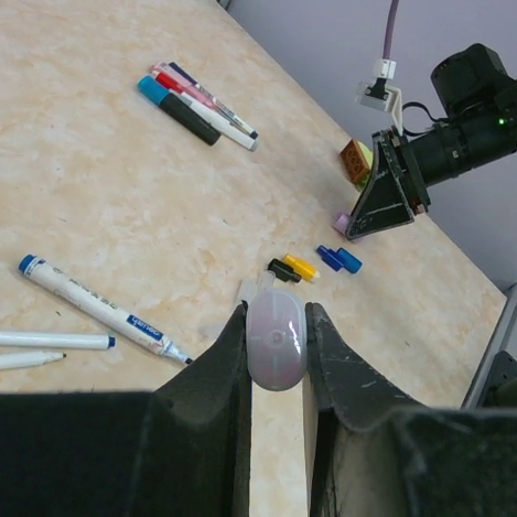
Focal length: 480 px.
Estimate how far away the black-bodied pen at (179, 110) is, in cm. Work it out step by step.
Actual size ≈ 10.7 cm
Opposite edges: (140, 80), (217, 139)
Apparent size = √((217 - 140)² + (139 - 80)²) = 97 px
Depth = focal length × actual size / apparent size = 480 × 10.7 / 97 = 52.9 cm
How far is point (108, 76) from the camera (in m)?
0.53
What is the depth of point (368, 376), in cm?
8.9
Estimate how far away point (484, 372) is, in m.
0.57
